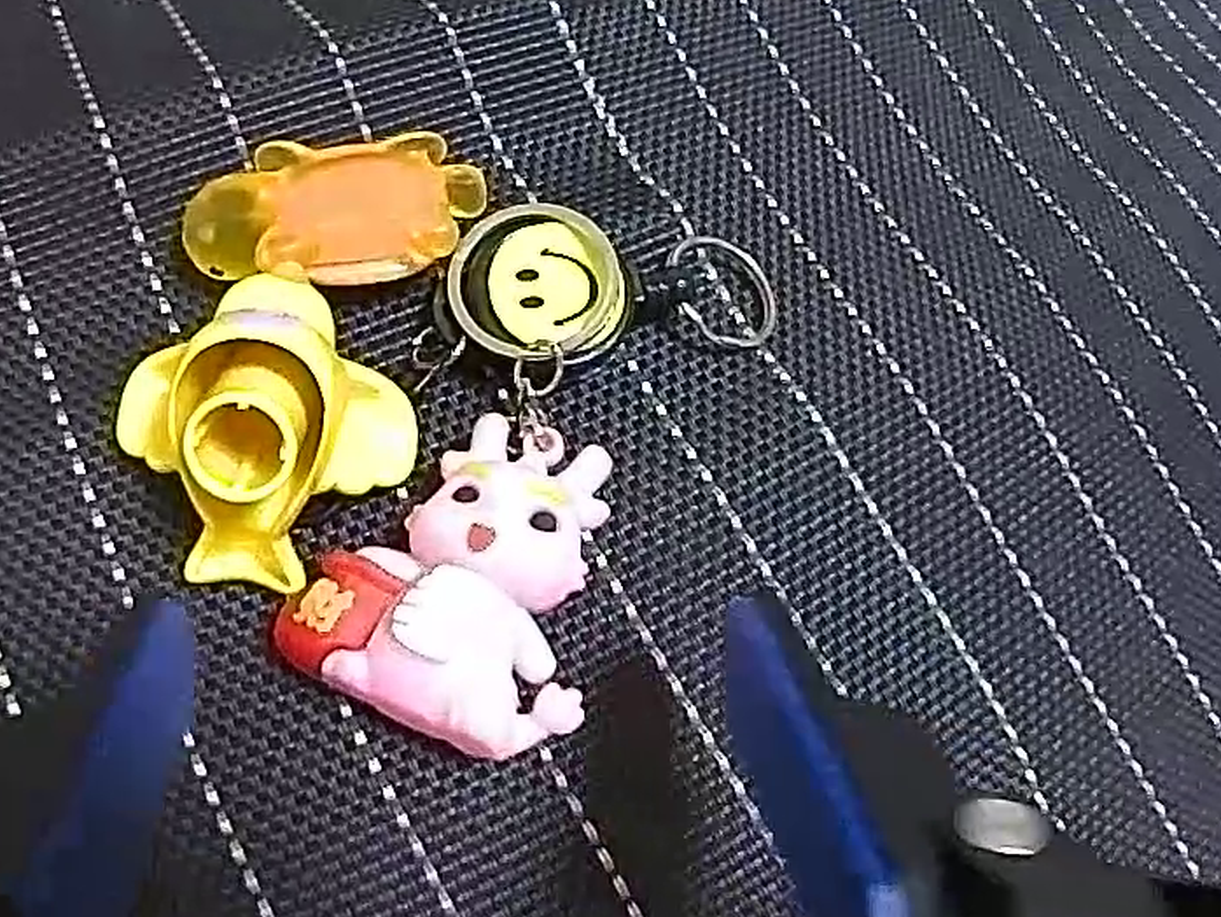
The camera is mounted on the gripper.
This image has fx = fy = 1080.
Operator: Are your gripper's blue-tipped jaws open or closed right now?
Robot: Open
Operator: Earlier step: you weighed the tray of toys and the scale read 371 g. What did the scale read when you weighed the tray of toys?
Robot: 371 g
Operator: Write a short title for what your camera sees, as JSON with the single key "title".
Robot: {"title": "Small colourful toys and a keychain on a dark striped woven surface"}
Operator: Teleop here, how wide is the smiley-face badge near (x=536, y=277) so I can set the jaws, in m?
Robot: Roughly 0.026m.
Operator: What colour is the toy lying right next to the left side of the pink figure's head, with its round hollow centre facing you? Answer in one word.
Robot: Yellow
